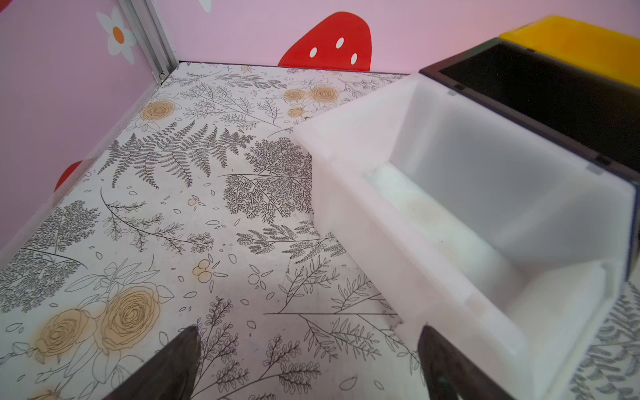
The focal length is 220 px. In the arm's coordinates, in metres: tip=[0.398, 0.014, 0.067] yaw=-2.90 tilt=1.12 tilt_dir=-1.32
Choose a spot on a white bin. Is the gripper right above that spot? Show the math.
White bin: at (483, 224)
Where the gripper would land: (310, 357)
Offset right in the picture ≈ 0.138 m
Offset up in the picture ≈ 0.081 m
Picture right, in the arm's axes = (cos(yaw), sin(yaw)) = (cos(-2.90), sin(-2.90)) = (-0.971, -0.239)
Picture up, in the arm's axes = (-sin(yaw), cos(yaw)) = (0.239, -0.971)
Move = offset right × picture right + offset up × picture up = 0.138 × (-0.971, -0.239) + 0.081 × (0.239, -0.971) = (-0.115, -0.112) m
Target = tip + move = (0.398, 0.014) + (-0.115, -0.112) = (0.283, -0.098) m
Length of the move = √((-0.115)² + (-0.112)²) = 0.161 m
Lined up (within 0.02 m)? 0.161 ≥ 0.02, so no
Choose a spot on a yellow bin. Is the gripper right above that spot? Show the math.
Yellow bin: at (574, 39)
Where the gripper would land: (310, 357)
Offset right in the picture ≈ 0.303 m
Offset up in the picture ≈ 0.278 m
Picture right, in the arm's axes = (cos(yaw), sin(yaw)) = (cos(-2.90), sin(-2.90)) = (-0.971, -0.239)
Picture up, in the arm's axes = (-sin(yaw), cos(yaw)) = (0.239, -0.971)
Move = offset right × picture right + offset up × picture up = 0.303 × (-0.971, -0.239) + 0.278 × (0.239, -0.971) = (-0.228, -0.342) m
Target = tip + move = (0.398, 0.014) + (-0.228, -0.342) = (0.170, -0.328) m
Length of the move = √((-0.228)² + (-0.342)²) = 0.411 m
Lined up (within 0.02 m)? 0.411 ≥ 0.02, so no
